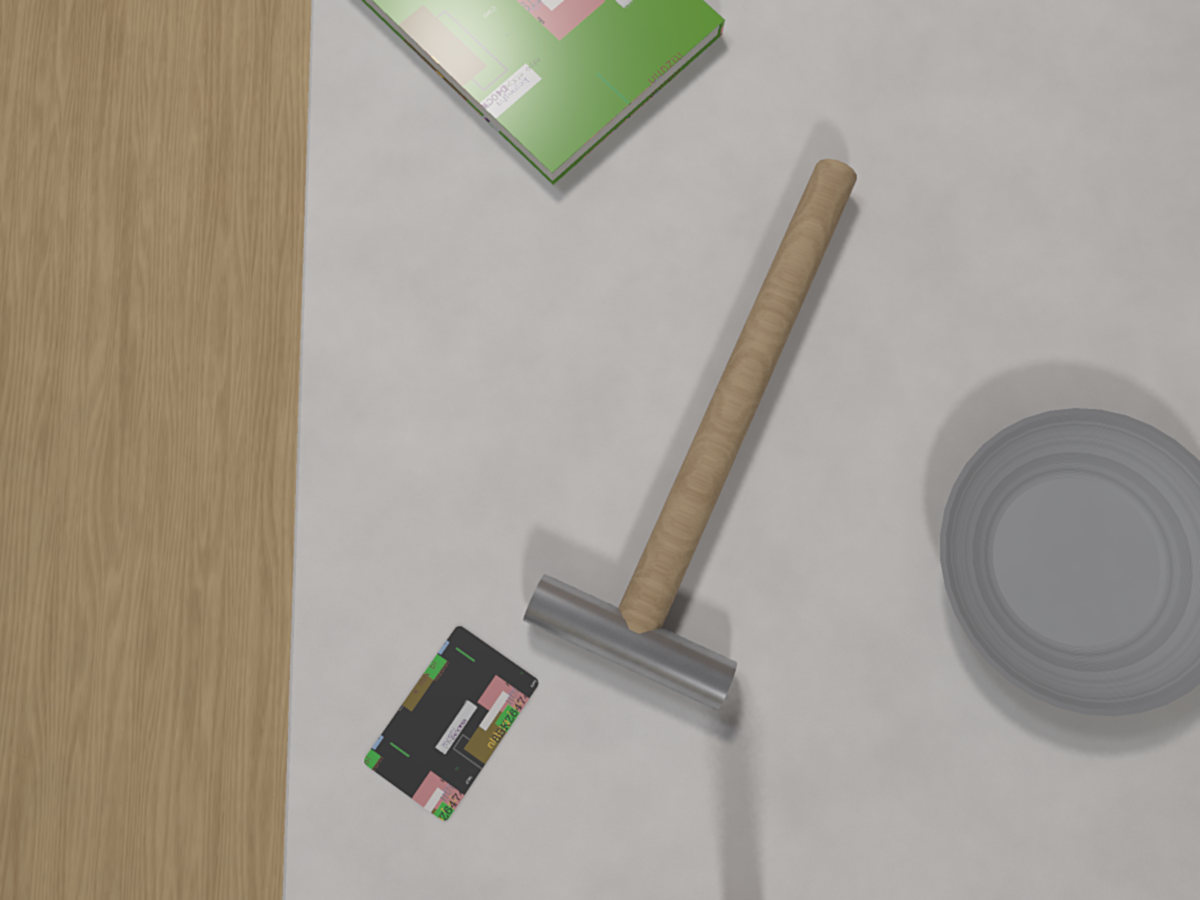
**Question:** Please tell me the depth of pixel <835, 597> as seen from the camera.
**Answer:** about 54.5cm

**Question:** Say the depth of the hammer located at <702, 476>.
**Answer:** about 53.2cm

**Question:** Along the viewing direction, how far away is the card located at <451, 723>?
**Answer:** about 53.0cm

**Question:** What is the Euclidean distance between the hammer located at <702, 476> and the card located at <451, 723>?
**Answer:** about 18.5cm

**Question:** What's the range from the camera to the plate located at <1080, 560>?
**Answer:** about 54.6cm

